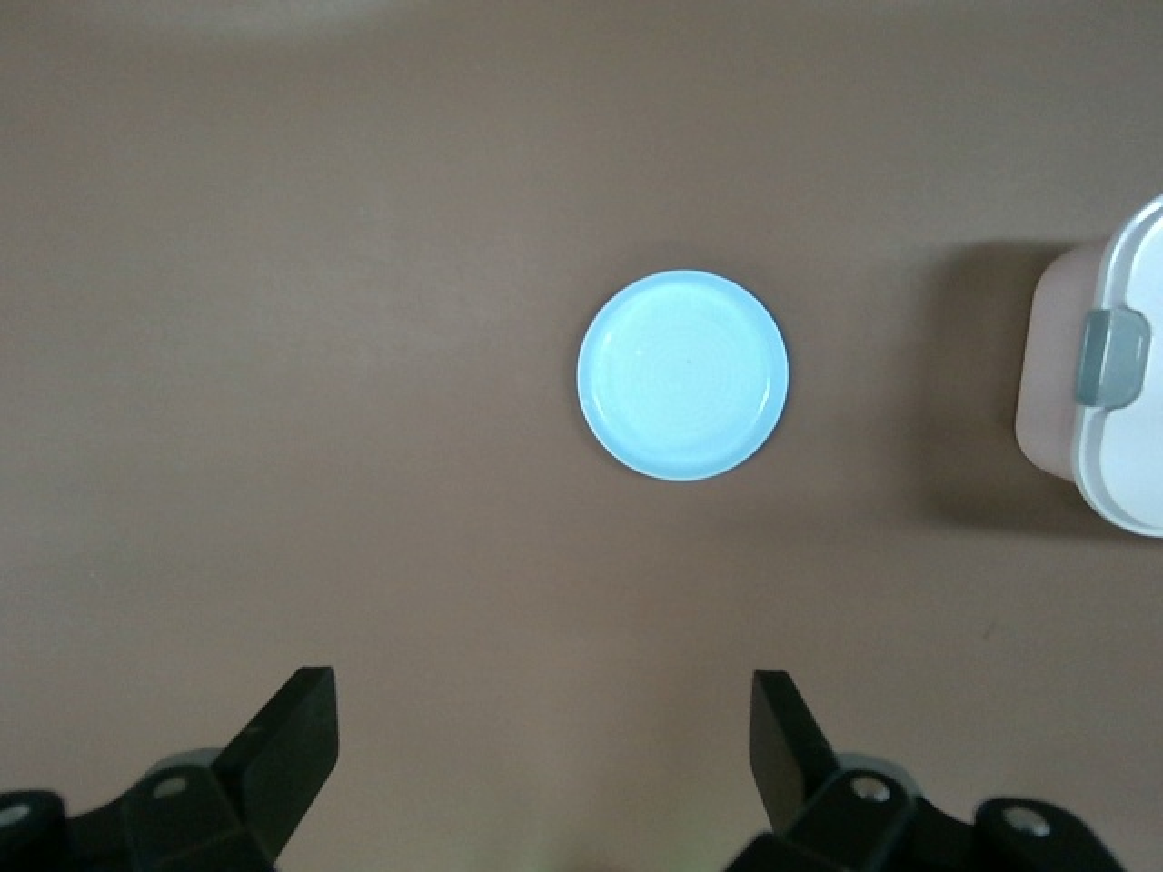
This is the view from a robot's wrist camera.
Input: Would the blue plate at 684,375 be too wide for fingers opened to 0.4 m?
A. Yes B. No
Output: B. No
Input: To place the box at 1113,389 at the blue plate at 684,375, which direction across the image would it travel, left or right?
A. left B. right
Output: A. left
